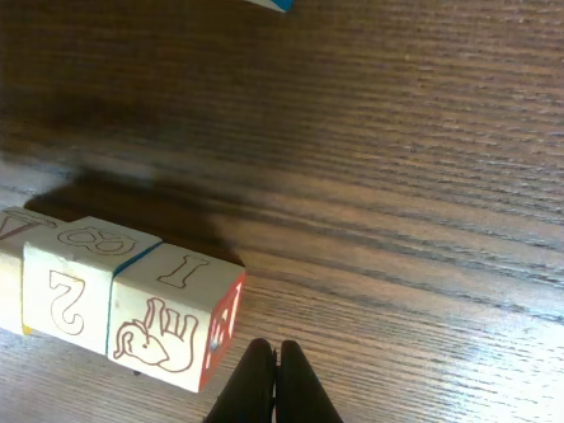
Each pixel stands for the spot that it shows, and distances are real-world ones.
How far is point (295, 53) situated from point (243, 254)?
0.211 feet

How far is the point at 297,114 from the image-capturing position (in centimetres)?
12.0

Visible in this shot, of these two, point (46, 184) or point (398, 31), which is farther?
point (46, 184)

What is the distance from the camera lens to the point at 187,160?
132 millimetres

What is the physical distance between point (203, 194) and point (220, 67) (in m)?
0.040

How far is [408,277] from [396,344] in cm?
2.4

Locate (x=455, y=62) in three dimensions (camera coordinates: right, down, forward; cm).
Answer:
(4.5, -3.8, 10.7)

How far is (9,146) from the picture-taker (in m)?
0.148

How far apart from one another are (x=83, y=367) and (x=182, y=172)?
0.325 ft

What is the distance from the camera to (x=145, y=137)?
134 mm

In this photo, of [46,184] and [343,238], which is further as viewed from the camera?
[46,184]

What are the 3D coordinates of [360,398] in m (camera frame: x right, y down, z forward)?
(0.026, 0.063, 0.140)

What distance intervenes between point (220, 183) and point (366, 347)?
71 mm

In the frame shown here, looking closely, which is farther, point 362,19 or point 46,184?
point 46,184

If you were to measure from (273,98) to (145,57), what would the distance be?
0.043 m

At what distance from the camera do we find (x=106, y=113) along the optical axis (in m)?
0.135

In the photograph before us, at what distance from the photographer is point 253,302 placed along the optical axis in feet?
0.460

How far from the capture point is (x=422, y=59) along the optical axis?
0.355ft

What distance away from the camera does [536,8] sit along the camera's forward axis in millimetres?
100

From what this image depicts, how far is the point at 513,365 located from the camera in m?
0.124

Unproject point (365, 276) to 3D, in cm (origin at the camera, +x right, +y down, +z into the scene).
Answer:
(2.6, 2.0, 12.8)
